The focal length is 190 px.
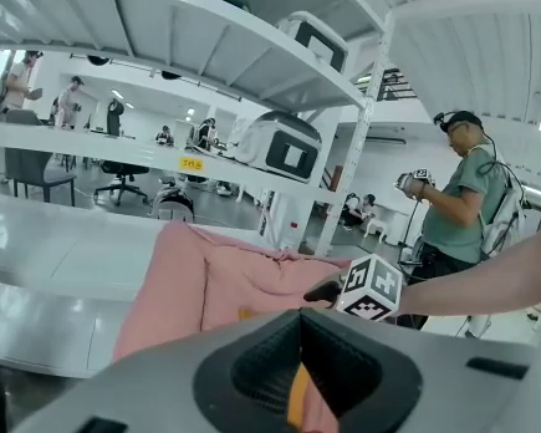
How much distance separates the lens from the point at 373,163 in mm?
3982

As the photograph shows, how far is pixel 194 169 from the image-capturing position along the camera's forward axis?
1.507ft

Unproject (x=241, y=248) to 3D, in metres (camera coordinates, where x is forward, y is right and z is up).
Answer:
(0.483, -0.074, -0.082)

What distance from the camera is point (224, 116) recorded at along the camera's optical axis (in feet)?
16.665

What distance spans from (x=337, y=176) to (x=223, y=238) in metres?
3.880

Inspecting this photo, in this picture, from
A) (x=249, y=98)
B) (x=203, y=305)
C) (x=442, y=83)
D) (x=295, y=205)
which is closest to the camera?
(x=203, y=305)

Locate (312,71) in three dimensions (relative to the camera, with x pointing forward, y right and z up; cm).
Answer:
(51.4, 12.8, 48.1)

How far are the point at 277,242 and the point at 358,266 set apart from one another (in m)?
0.908

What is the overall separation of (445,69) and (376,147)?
2720 millimetres

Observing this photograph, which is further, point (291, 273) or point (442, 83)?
point (442, 83)

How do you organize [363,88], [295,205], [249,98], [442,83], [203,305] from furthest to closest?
[363,88], [442,83], [295,205], [249,98], [203,305]

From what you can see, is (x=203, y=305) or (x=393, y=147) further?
(x=393, y=147)

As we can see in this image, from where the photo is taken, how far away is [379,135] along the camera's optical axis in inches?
145.40

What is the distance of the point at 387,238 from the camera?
3651 millimetres

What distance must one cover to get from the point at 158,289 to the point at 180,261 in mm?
78

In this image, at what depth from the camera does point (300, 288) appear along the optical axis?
461 millimetres

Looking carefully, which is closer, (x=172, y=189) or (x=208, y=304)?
(x=208, y=304)

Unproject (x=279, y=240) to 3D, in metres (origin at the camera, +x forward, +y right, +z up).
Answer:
(1.173, 0.053, -0.153)

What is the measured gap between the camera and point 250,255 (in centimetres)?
47.3

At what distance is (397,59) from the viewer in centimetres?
134.6

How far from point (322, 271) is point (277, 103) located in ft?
3.249

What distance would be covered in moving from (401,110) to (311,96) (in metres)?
3.120

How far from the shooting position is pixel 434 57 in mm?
1209
